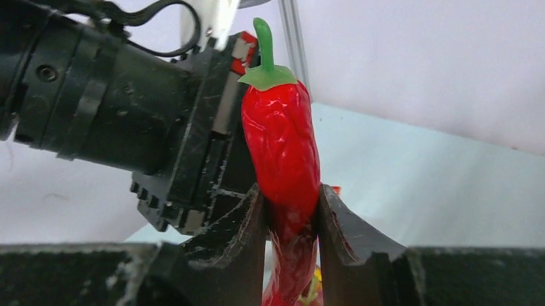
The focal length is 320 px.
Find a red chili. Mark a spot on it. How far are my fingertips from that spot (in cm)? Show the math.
Where the fingertips would meet: at (293, 192), depth ≈ 14.9 cm
Red chili: at (281, 151), depth ≈ 11.3 cm
Ahead = object depth - fingertip depth = 11.3 - 14.9 = -3.6 cm
Right of the fingertips ≈ -0.4 cm
Down from the fingertips ≈ -1.9 cm
Distance = √(ahead² + right² + down²) = √((-3.6)² + (-0.4)² + (-1.9)²) = 4.1 cm
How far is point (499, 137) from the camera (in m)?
0.598
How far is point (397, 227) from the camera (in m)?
0.490
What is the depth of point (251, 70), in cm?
12.0
